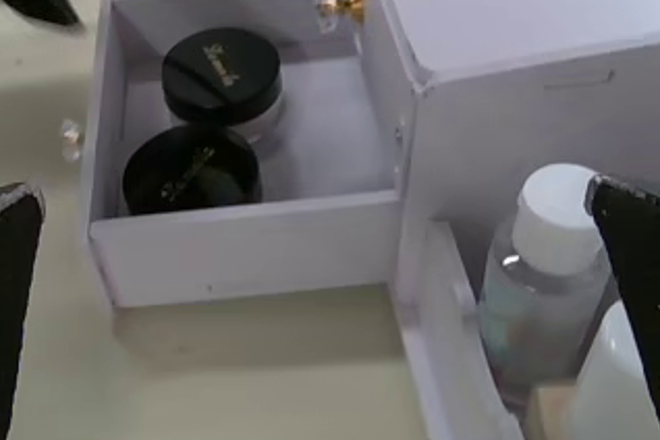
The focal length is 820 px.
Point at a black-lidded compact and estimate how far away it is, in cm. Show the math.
Position in the image: (191, 169)
Edge pixels: (125, 174), (258, 161)
Size in the image = √((258 − 125)² + (174 − 161)²) = 134 px
Real size ≈ 5.2 cm
Distance = focal length × real size / size in the image = 820 × 5.2 / 134 = 31.8 cm
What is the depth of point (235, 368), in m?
0.30
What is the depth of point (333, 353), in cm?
30.5
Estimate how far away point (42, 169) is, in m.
0.38
